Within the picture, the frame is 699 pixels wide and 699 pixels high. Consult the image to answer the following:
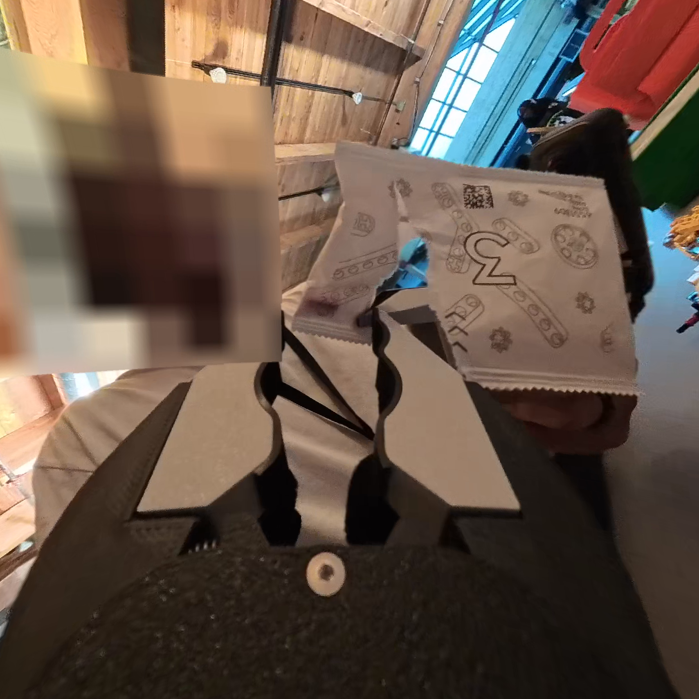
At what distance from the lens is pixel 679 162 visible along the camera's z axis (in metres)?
0.495

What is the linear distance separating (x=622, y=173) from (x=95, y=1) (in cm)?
237.6

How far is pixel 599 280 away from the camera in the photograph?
126mm

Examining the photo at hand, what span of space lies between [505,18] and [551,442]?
7391mm

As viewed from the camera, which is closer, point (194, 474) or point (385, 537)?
point (194, 474)

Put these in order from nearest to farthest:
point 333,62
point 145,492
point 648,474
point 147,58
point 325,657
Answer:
point 325,657 → point 145,492 → point 648,474 → point 147,58 → point 333,62

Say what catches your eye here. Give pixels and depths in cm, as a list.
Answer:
- white paper Lego bag (535,278): 12.5 cm

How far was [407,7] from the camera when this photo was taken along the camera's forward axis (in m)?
4.052

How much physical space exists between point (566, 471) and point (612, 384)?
0.746 ft

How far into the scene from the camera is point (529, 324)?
0.123 m

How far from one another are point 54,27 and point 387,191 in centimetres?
218.8

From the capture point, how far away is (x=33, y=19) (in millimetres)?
1269

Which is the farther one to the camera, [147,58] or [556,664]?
[147,58]

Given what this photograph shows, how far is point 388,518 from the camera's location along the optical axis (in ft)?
0.877

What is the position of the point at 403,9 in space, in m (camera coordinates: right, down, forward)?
(0.641, -4.130, 4.006)

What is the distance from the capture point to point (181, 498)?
0.205 ft

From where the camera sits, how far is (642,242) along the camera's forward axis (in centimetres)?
19.4

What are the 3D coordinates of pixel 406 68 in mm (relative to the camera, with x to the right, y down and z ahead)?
(774, -3943, 4631)
